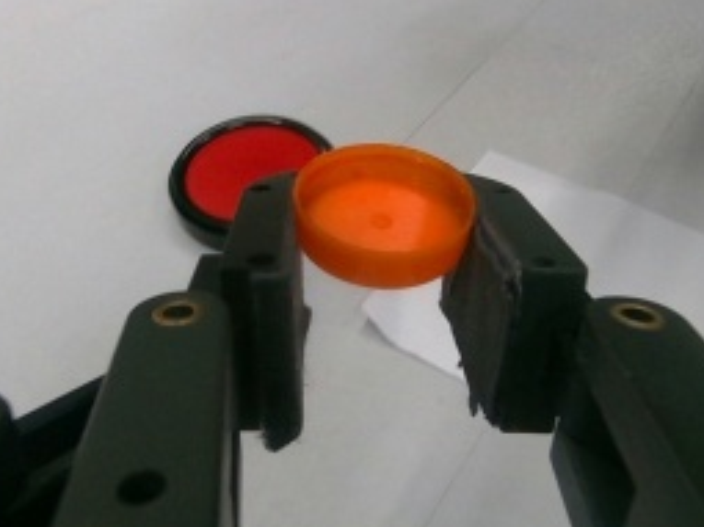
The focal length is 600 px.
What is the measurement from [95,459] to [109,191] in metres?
0.223

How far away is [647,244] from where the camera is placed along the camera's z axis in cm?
23.1

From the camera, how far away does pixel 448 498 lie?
0.173 meters

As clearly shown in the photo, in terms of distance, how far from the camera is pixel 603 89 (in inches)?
11.47

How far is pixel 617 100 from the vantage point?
285mm

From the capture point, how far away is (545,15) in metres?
0.332

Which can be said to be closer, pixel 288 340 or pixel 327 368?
pixel 288 340

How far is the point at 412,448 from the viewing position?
18.2cm

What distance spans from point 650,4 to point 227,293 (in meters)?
0.350

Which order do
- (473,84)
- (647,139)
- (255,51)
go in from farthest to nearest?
(255,51) > (473,84) > (647,139)

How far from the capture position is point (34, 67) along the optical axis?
309mm

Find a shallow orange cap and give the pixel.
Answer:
(385, 211)

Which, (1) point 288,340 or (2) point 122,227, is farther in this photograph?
(2) point 122,227

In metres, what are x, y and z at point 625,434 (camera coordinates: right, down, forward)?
(0.028, 0.017, 0.061)

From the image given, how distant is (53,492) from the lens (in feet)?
0.196

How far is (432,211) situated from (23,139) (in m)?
0.252

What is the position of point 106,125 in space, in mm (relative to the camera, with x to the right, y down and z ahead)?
(-115, -65, 279)

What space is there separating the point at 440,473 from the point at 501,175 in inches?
5.18
